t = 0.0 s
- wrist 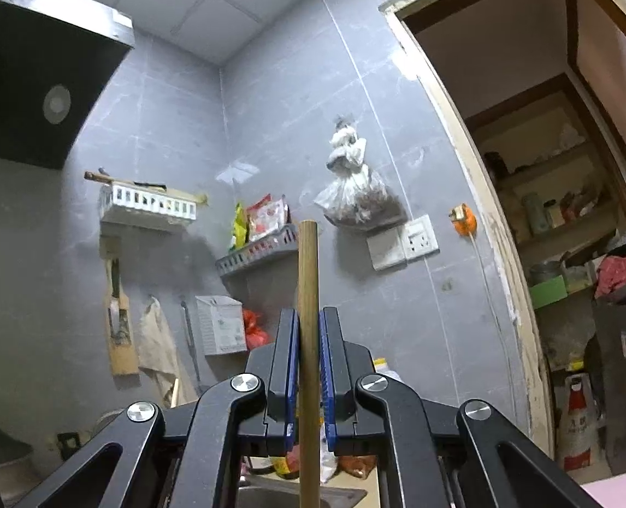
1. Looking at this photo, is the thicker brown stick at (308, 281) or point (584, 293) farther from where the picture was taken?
point (584, 293)
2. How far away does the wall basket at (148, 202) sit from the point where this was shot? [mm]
744 millimetres
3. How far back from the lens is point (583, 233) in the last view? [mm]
1440 millimetres
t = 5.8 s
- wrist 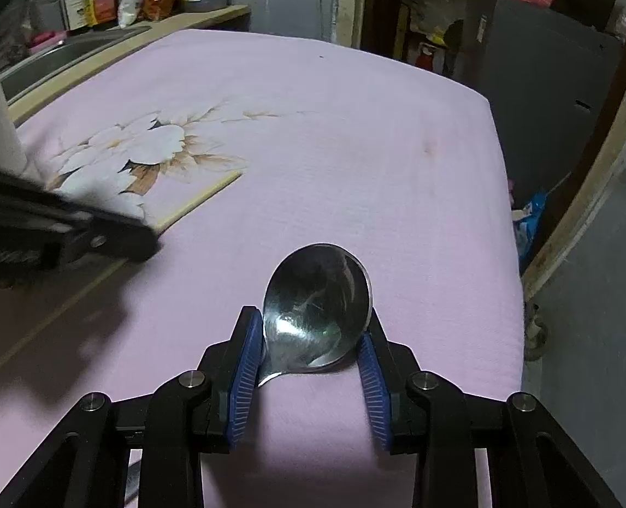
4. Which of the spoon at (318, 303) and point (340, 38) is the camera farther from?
point (340, 38)
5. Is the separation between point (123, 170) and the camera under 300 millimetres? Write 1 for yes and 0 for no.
1
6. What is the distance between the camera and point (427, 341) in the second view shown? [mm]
131 millimetres
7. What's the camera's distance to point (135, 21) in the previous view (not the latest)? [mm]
957 millimetres
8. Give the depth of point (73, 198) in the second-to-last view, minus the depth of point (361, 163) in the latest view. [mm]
472 millimetres
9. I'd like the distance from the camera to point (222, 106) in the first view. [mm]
1270 millimetres
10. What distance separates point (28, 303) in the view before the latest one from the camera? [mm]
527 millimetres
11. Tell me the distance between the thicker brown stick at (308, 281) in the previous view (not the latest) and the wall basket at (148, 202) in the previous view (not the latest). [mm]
750 millimetres
